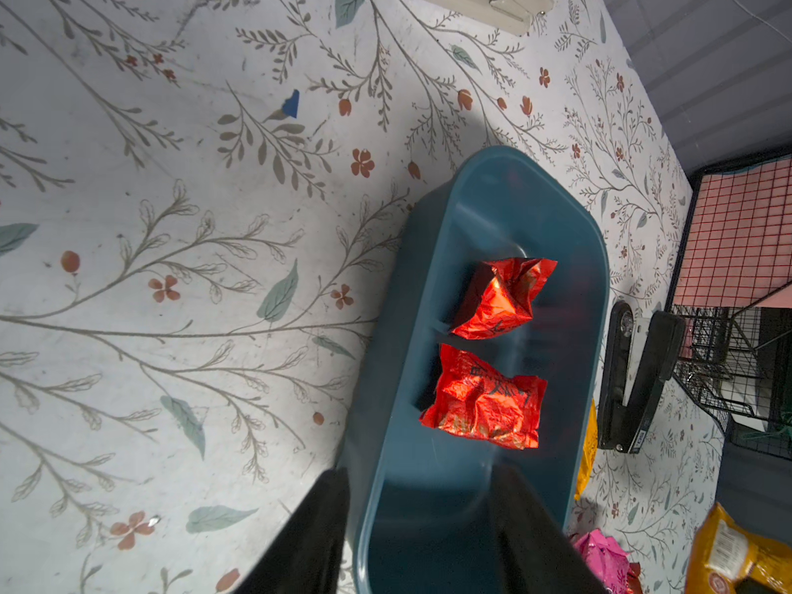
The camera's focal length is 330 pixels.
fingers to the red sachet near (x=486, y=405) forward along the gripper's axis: 10.8 centimetres.
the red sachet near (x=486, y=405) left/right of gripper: Right.
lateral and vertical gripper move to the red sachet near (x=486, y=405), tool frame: 4.9 centimetres right, 7.5 centimetres down.
